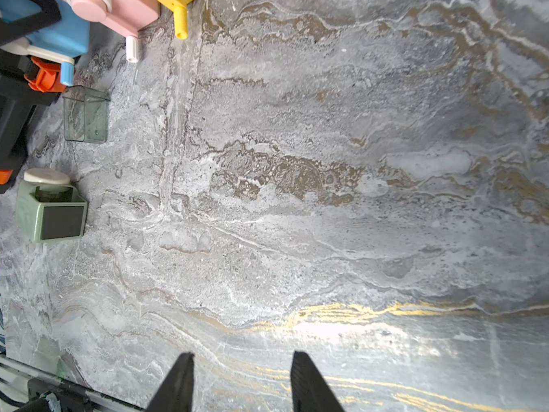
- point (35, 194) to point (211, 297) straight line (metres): 0.256
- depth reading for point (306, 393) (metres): 0.076
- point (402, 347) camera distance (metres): 0.168
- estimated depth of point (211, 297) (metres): 0.235
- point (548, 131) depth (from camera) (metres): 0.143
